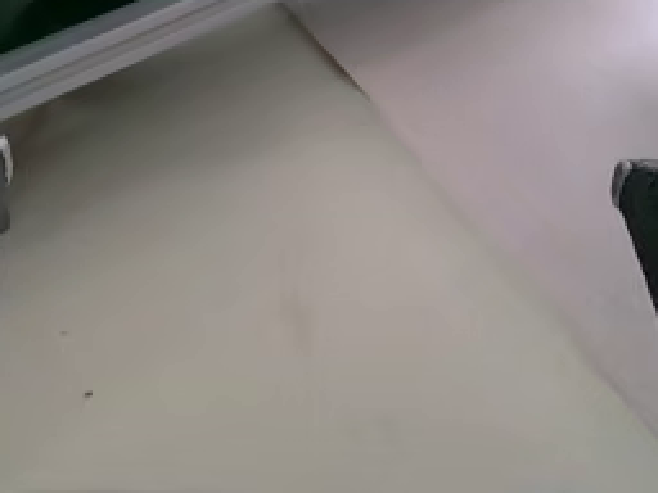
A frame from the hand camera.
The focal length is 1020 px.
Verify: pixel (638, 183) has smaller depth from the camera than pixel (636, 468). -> Yes
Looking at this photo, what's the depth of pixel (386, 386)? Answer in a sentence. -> Its depth is about 337 mm.
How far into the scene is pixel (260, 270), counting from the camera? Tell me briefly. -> Roughly 370 mm from the viewpoint.
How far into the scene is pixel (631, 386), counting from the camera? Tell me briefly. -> Around 343 mm.
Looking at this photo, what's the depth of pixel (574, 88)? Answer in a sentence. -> It's 461 mm away.
